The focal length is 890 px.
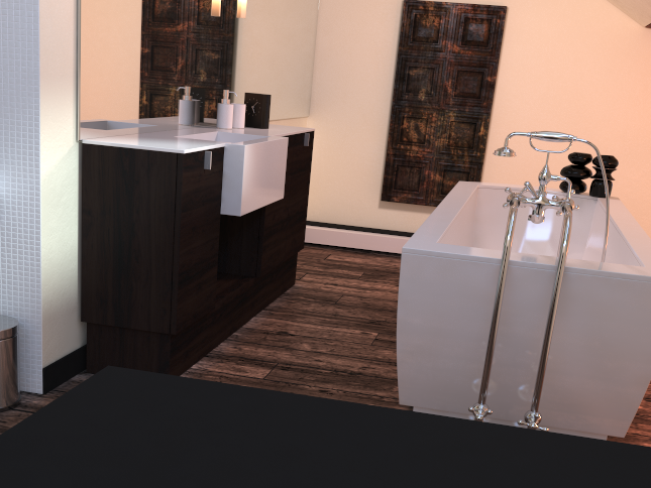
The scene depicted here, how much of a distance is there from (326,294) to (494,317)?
2206mm

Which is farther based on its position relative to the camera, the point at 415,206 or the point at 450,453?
the point at 415,206

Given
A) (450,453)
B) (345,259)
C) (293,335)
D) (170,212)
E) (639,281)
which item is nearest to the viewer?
(450,453)

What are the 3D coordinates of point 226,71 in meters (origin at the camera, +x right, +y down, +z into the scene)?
(-0.48, -0.83, 4.42)

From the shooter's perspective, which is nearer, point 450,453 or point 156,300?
point 450,453

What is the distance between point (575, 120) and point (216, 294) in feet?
10.1

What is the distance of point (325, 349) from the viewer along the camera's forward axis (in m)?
3.79

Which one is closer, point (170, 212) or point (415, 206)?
point (170, 212)

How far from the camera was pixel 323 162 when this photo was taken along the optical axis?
620 centimetres

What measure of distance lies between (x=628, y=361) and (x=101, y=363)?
1830mm

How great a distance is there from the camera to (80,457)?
82 centimetres

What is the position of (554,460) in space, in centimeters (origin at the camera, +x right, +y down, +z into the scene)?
(23, 22, 89)

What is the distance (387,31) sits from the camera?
5967 millimetres

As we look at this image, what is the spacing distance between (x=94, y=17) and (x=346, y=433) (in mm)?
2483

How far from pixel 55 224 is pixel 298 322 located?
1483mm

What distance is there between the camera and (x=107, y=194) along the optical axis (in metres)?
3.09

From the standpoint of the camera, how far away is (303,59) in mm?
5817

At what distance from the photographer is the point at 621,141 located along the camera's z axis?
5.75 metres

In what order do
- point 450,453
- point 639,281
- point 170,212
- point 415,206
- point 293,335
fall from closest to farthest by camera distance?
point 450,453
point 639,281
point 170,212
point 293,335
point 415,206

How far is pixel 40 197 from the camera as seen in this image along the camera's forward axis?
287cm

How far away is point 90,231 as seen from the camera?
10.3 ft

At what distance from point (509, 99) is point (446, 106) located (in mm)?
402

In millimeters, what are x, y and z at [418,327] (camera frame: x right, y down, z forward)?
(287, 258, 2752)
